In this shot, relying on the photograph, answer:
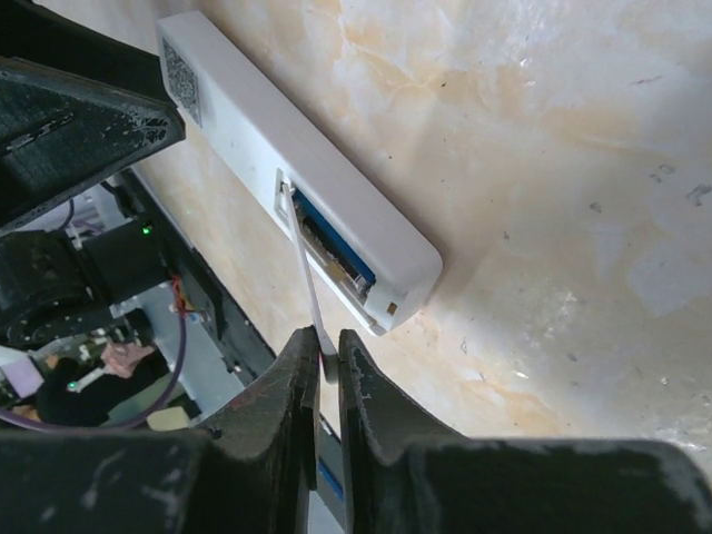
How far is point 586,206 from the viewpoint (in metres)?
0.103

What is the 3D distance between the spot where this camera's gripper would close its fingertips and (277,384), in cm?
5.4

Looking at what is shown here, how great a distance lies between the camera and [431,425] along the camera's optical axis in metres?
0.076

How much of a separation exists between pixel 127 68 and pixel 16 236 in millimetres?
223

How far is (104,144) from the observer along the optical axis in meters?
0.171

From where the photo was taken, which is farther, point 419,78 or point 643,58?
point 419,78

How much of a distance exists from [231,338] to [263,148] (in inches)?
10.76

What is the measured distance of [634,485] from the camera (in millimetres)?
32

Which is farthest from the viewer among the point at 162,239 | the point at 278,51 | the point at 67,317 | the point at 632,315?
the point at 162,239

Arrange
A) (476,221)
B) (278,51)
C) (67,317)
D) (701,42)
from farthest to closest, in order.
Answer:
(67,317) > (278,51) > (476,221) > (701,42)

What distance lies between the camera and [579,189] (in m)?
0.103

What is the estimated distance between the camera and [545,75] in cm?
9.7

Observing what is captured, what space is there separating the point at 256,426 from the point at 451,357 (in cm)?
10.7

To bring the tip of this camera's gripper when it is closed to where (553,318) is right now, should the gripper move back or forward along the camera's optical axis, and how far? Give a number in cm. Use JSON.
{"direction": "back", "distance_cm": 2.4}

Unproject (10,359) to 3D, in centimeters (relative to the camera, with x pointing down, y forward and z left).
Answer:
(7.3, 36.8, 27.3)

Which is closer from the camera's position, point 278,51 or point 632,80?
point 632,80

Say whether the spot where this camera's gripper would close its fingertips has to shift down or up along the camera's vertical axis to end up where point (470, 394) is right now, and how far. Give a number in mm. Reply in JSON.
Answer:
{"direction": "down", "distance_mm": 23}

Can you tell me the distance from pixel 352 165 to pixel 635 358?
96mm

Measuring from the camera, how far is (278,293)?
11.02 inches

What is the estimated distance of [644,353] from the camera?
108 mm

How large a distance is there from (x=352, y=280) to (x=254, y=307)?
18.6 cm

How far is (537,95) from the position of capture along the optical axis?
3.96 inches

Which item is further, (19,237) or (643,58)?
(19,237)

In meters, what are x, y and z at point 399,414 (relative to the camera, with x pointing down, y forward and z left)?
(0.025, 0.082, -0.007)

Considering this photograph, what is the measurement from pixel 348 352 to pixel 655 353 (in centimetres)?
6.8

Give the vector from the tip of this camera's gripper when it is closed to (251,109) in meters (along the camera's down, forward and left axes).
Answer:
(-0.075, 0.015, 0.027)

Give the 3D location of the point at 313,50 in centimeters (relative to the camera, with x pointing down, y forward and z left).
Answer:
(-6.8, 15.2, 1.4)
